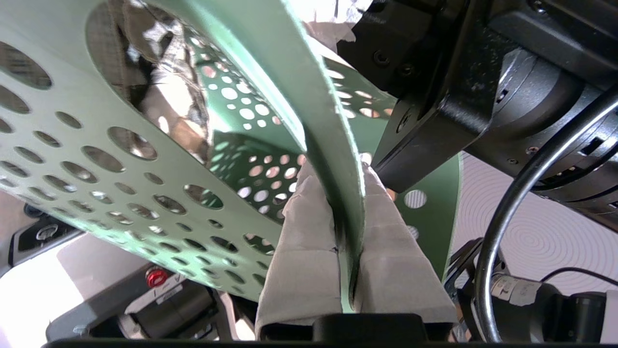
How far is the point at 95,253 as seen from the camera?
1.323ft

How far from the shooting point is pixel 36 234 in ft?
1.198

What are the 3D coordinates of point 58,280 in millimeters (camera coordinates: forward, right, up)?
(380, -307, -126)

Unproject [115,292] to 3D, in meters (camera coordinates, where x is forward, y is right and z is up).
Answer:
(0.434, -0.270, -0.161)

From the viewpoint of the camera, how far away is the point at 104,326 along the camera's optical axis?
0.441 metres

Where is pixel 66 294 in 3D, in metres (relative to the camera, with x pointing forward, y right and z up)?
(0.392, -0.305, -0.148)

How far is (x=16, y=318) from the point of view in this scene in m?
0.361

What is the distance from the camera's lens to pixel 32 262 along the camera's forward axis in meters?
0.358

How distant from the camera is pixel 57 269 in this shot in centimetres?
37.7

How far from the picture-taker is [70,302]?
398 mm

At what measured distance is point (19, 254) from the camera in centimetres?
35.2

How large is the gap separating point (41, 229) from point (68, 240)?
0.031m

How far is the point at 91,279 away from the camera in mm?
409
